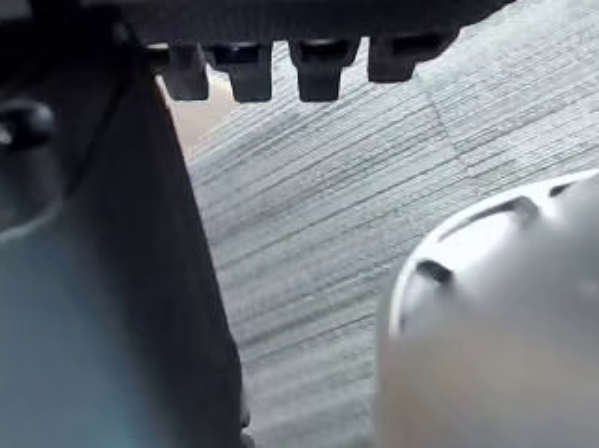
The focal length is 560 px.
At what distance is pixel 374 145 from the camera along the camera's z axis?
0.654 metres

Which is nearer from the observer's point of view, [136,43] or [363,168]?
[136,43]

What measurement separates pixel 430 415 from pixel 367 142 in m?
0.521

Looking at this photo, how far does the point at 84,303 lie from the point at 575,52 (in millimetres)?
624

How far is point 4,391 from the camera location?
57 millimetres

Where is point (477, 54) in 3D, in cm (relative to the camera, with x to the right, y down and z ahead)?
(19.2, -18.4, 61.1)

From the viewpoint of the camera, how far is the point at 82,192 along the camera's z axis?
0.054 meters

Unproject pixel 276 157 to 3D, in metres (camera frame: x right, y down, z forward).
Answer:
(-0.029, -0.085, 0.701)

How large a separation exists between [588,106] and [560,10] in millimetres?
104

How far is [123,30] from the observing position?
6.3 cm

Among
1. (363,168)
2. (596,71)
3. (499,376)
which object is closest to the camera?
(499,376)

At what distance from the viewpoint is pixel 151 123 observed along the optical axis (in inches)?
2.60

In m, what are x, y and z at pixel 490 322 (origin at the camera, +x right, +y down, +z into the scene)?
(0.053, 0.027, 0.166)

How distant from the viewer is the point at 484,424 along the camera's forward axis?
0.148 meters

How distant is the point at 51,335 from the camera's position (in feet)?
0.183

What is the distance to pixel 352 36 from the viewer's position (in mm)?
80

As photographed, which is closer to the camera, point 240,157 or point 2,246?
point 2,246

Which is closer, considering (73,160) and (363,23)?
(73,160)

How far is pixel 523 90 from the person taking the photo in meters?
0.594

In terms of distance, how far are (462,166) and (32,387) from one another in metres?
0.601

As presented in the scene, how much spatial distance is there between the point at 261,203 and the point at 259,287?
0.105m

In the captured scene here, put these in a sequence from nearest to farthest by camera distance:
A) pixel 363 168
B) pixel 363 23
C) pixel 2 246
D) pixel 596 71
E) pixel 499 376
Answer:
pixel 2 246, pixel 363 23, pixel 499 376, pixel 596 71, pixel 363 168

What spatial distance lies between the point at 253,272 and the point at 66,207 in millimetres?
662
